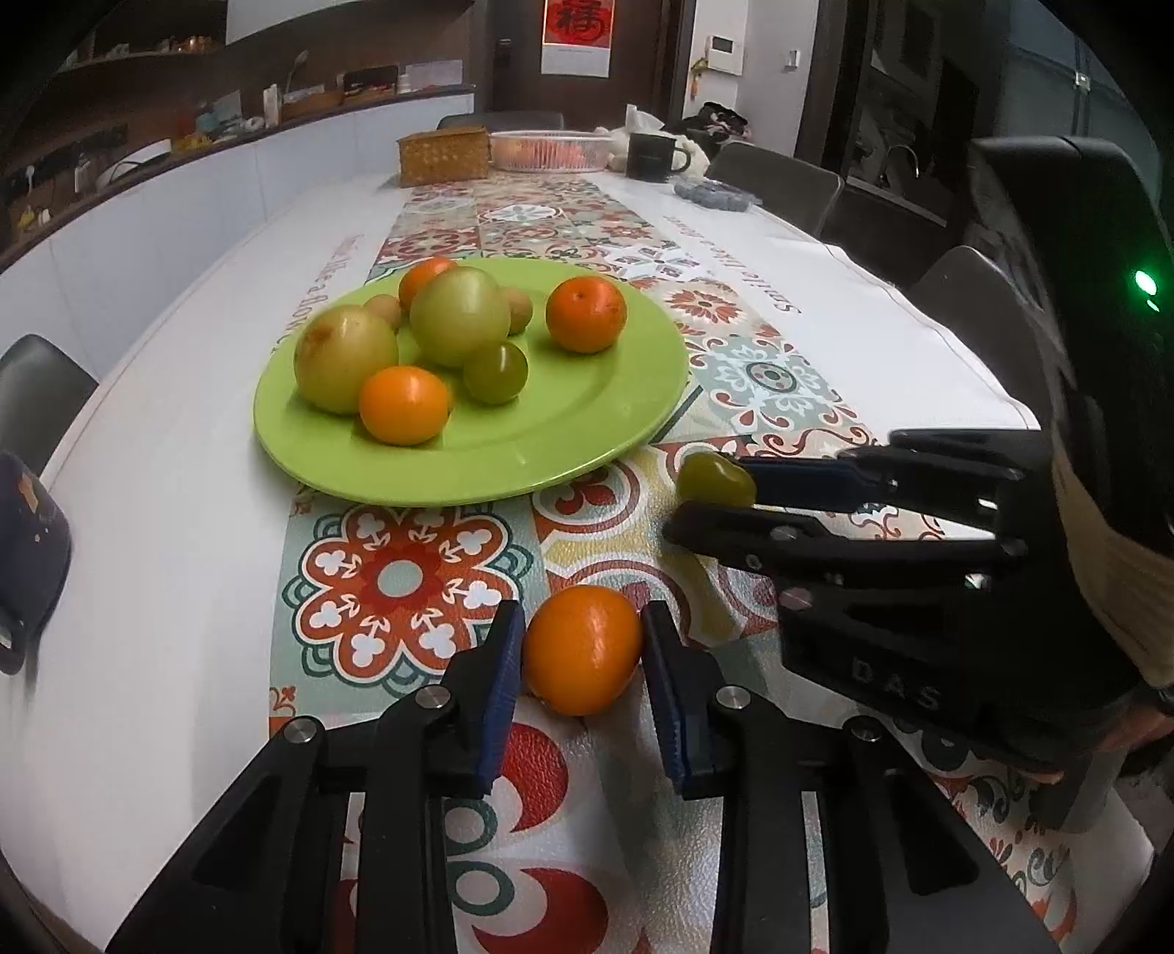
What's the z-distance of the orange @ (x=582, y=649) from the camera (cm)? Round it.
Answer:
10 cm, roughly.
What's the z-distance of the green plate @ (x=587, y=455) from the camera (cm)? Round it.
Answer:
16 cm, roughly.
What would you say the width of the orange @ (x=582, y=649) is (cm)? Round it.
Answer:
The orange @ (x=582, y=649): about 3 cm.
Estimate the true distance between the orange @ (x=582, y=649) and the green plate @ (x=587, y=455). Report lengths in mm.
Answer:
roughly 74 mm
